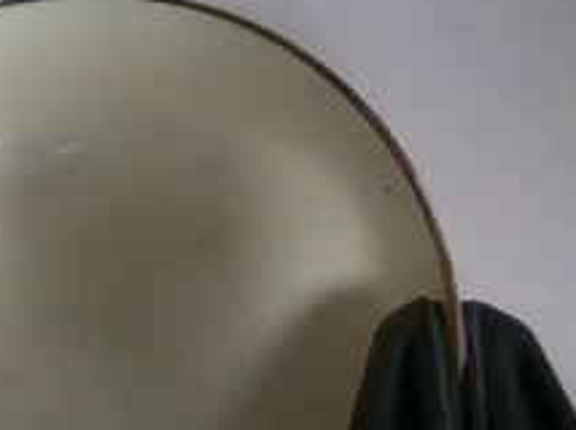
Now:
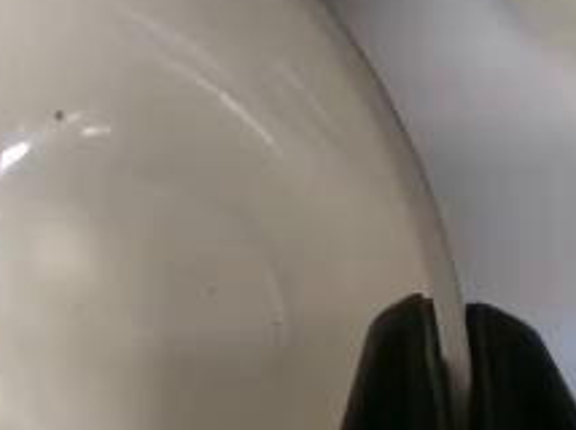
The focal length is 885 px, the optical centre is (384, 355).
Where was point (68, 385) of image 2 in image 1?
out of view
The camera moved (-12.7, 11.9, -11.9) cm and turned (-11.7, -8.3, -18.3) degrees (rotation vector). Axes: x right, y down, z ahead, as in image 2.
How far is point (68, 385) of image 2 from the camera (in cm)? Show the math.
Match in image 1: out of view, so can't triangulate
Depth ≈ 17.8 cm
